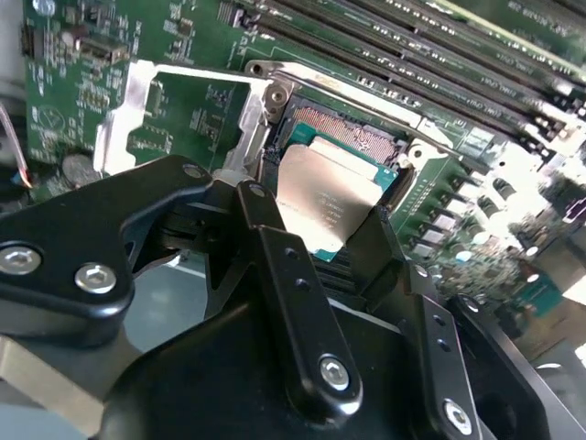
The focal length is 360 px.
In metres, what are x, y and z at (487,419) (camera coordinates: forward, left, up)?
(0.095, -0.052, -0.053)

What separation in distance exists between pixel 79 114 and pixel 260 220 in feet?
0.418

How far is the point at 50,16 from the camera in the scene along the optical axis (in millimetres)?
147

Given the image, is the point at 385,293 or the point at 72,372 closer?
the point at 72,372

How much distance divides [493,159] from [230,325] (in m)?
0.160

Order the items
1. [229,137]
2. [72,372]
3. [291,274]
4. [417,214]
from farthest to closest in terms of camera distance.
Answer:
[417,214], [229,137], [291,274], [72,372]

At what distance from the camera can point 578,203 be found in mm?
172

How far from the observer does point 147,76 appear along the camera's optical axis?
11.3 centimetres

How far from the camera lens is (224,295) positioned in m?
0.096

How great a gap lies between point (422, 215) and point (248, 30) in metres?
0.125

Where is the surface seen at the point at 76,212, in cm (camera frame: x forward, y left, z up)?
(7.3, 4.4, 0.1)

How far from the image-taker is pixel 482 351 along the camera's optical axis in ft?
0.341

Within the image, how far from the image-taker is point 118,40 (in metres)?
0.151

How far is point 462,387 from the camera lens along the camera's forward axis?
7.6cm

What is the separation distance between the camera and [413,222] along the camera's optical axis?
0.197m

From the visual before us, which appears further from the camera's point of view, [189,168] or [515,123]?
[515,123]

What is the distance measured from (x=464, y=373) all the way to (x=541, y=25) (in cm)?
13.9
